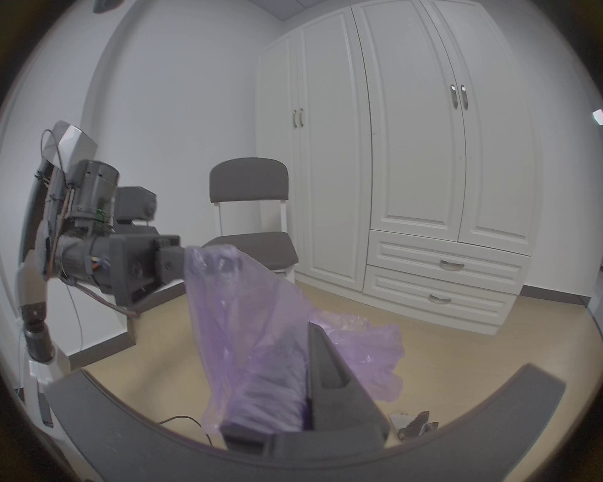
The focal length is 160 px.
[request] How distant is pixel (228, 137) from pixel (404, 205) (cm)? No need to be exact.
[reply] Best guess: 125 cm.
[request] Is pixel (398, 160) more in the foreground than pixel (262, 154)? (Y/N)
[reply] Y
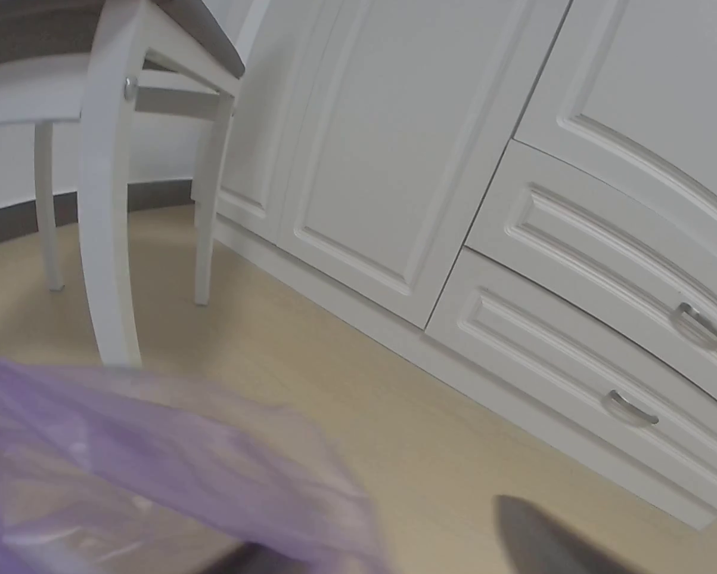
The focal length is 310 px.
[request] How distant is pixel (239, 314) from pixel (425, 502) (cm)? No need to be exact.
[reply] Best guess: 48 cm.
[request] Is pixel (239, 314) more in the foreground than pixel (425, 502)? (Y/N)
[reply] N
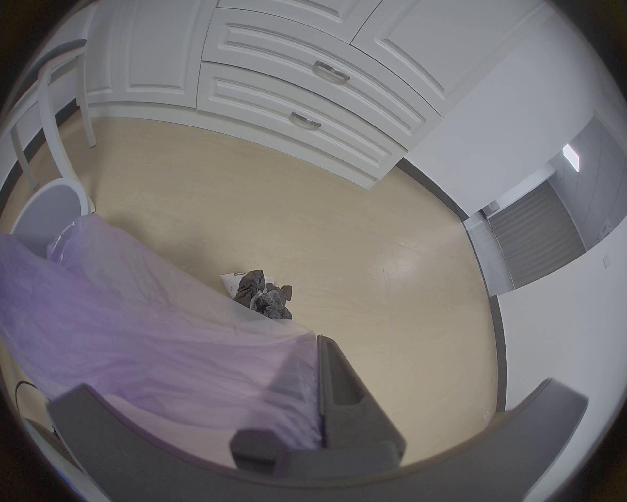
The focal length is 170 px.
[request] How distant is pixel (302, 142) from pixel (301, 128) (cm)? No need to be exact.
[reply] Best guess: 6 cm.
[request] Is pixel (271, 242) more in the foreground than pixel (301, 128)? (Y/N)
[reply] Y
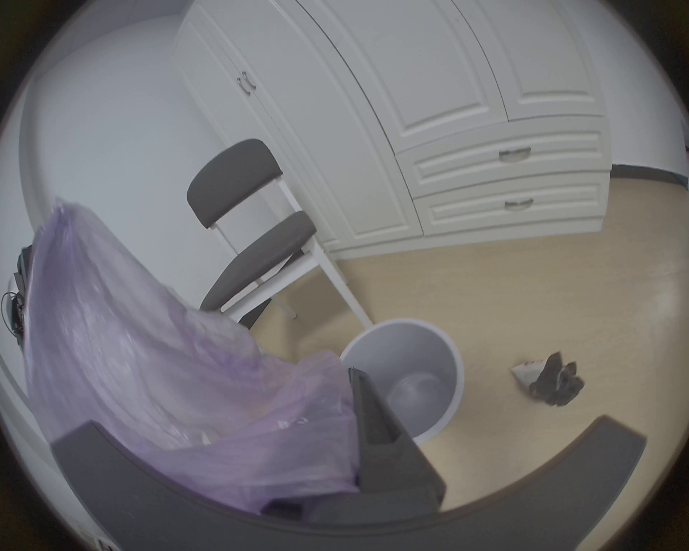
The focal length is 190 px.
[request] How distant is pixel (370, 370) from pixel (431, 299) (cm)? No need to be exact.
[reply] Best guess: 36 cm.
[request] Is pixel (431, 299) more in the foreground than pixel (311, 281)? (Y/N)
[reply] Y
